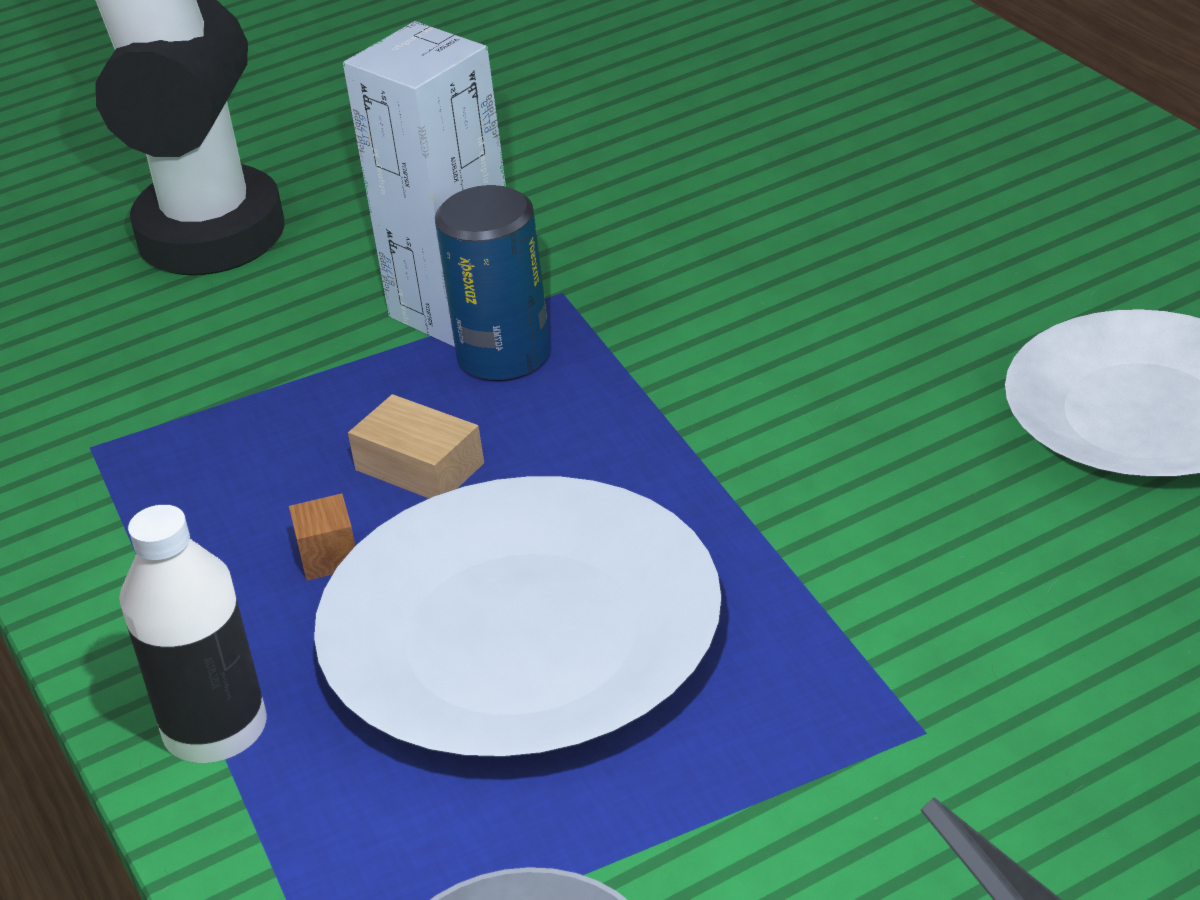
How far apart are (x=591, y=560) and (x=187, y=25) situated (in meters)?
0.52

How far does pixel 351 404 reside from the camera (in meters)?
1.44

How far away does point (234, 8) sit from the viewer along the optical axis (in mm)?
1940

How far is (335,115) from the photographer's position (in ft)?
5.79

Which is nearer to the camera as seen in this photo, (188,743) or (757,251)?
(188,743)

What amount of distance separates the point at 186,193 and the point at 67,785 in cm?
77.8

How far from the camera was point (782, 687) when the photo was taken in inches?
47.00

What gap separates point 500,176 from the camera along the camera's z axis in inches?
57.16

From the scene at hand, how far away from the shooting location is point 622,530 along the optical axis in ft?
4.24

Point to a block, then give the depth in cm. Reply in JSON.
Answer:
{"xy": [416, 447], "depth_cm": 134.6}

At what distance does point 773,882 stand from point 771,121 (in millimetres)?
782

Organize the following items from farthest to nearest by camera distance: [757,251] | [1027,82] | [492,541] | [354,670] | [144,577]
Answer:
[1027,82] → [757,251] → [492,541] → [354,670] → [144,577]

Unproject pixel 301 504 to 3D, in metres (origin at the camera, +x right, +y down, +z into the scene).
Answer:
(-0.186, 0.034, 1.307)

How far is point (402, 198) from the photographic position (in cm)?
143.0

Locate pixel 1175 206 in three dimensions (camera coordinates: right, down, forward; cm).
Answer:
(42.3, -17.9, 154.5)

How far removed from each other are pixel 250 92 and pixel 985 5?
67.27 inches

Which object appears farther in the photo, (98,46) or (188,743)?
(98,46)

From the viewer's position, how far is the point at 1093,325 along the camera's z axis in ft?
4.62
